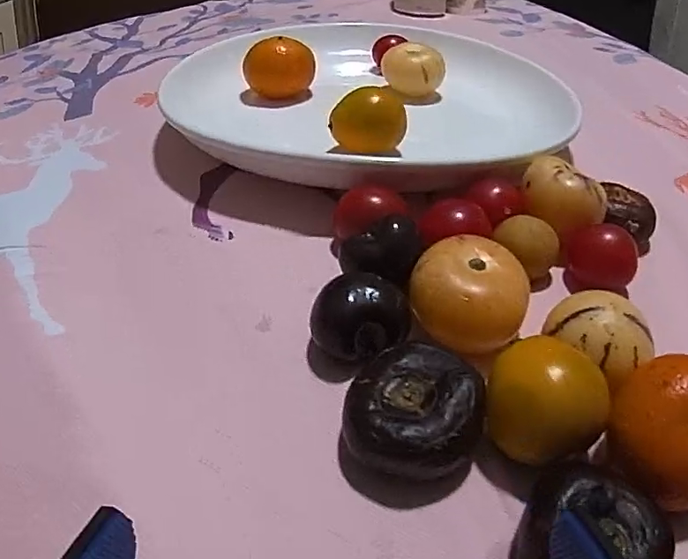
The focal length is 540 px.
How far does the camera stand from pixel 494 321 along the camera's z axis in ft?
0.560

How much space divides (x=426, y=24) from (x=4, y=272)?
1.771 ft

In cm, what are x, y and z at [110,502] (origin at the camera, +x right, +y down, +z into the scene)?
(-6.8, 6.2, 13.6)

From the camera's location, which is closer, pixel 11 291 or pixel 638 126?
pixel 11 291

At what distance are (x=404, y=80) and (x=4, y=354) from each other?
28.1 centimetres

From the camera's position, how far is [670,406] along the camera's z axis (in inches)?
4.88

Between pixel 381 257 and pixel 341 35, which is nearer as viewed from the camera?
pixel 381 257

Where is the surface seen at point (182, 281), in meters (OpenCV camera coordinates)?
(-0.066, 0.000, 0.215)

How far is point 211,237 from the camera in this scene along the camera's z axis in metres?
0.240

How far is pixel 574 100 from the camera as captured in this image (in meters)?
0.304

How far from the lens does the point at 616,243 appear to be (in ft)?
0.669

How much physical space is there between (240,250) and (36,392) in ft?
0.341

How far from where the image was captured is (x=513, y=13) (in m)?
0.661

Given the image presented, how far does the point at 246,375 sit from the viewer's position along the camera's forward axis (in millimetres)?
177

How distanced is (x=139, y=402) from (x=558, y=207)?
18.2 cm

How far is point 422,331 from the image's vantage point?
190mm

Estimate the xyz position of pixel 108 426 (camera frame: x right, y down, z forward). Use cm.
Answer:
(-7.5, 4.5, 15.7)

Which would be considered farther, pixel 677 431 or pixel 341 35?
pixel 341 35

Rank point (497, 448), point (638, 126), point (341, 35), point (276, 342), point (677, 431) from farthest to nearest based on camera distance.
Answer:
point (341, 35)
point (638, 126)
point (276, 342)
point (497, 448)
point (677, 431)

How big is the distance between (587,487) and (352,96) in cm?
21.6

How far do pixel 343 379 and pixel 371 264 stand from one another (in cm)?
4.4

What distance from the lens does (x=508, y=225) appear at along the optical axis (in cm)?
21.4

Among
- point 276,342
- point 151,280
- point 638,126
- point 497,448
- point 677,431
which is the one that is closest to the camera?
point 677,431
